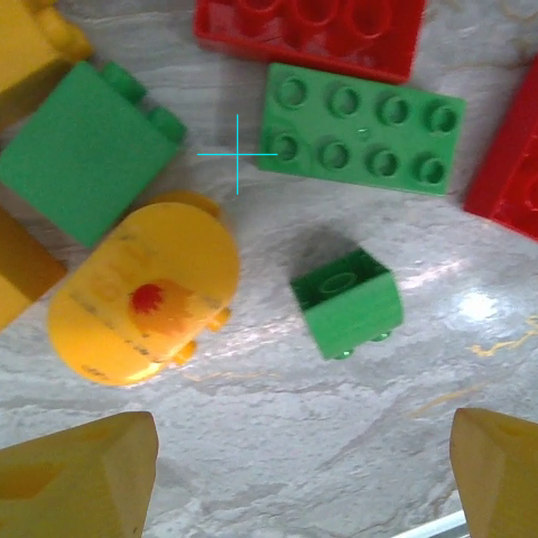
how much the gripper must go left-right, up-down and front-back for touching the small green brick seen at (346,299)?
0.014 meters to the right, 0.003 meters up, 0.052 meters forward.
